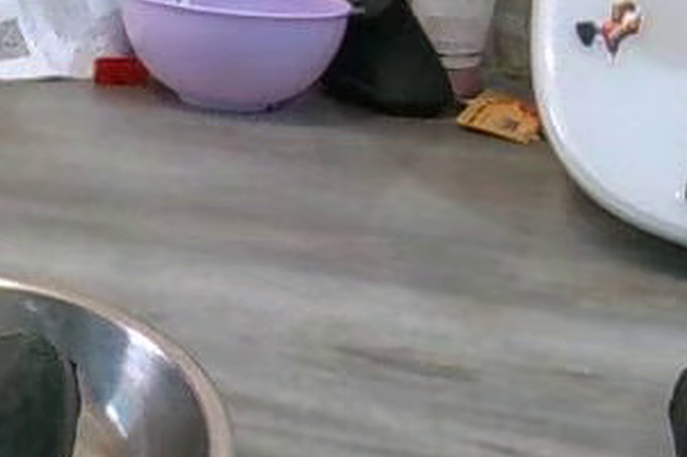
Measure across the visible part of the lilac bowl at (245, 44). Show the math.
Actual size ≈ 12.0 cm
Edge pixels: (128, 35), (333, 52)
Size in pixels = √((333 - 128)² + (52 - 35)²) = 206 px
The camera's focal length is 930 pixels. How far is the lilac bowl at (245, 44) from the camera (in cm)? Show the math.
Depth = focal length · actual size / size in pixels = 930 · 12.0 / 206 = 54.2 cm
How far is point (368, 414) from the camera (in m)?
0.272
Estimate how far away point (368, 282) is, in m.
0.353
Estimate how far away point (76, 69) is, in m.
0.591
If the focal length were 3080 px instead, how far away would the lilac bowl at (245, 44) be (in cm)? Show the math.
Depth = focal length · actual size / size in pixels = 3080 · 12.0 / 206 = 179.4 cm
